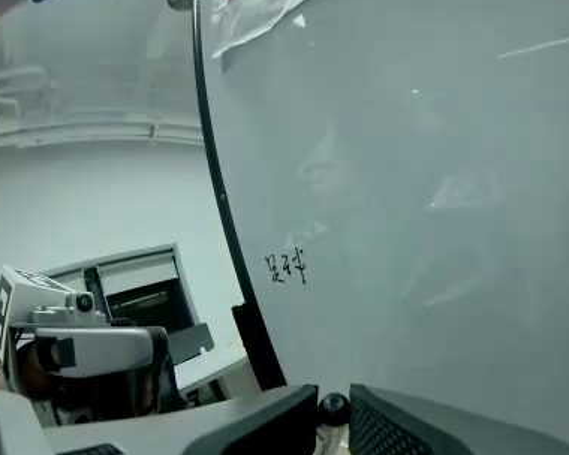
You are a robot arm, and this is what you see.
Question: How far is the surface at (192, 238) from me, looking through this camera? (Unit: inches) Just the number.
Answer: 91.2

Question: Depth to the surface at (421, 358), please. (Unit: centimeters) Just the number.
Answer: 11.0

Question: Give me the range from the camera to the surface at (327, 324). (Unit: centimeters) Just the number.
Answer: 16.5

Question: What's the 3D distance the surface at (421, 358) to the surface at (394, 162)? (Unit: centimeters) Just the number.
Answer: 12.5

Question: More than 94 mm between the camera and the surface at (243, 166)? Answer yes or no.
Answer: Yes.

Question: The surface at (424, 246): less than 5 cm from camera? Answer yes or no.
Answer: No.

